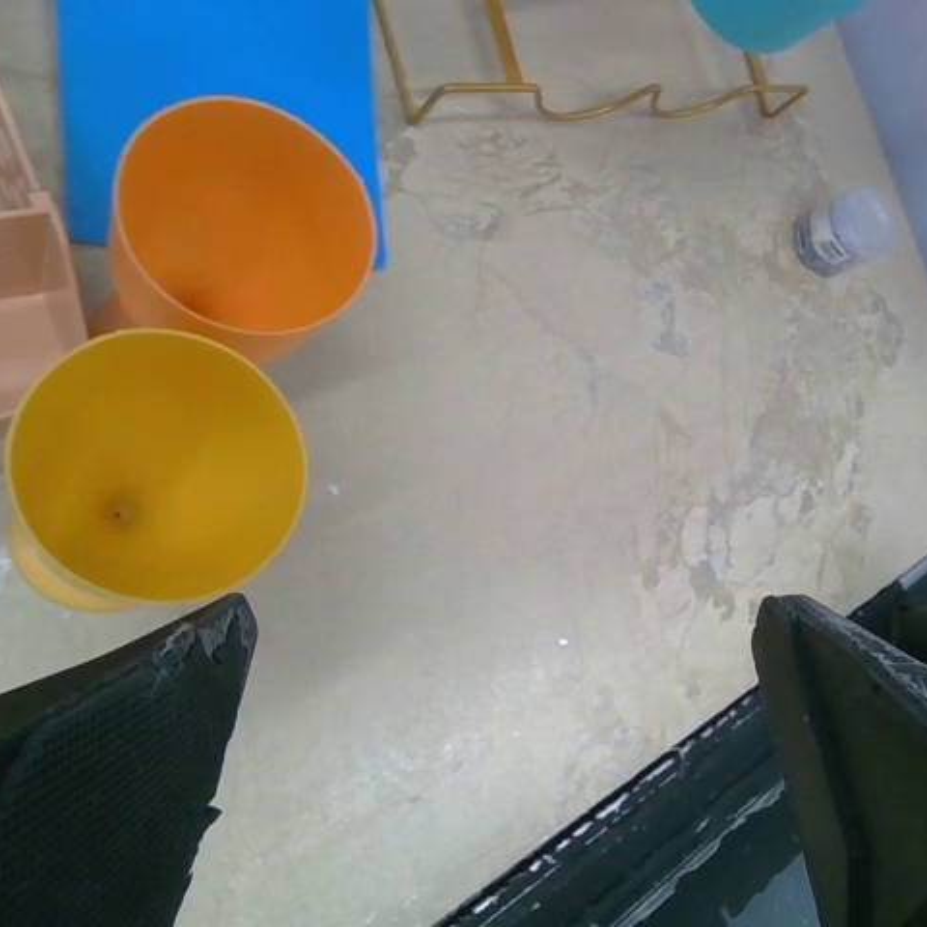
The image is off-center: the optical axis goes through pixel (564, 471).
> Where would the small bottle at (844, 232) be in the camera's coordinate system (x right, y down, z forward)? Give x, y, z in centimeters.
[22.4, -19.1, 66.1]
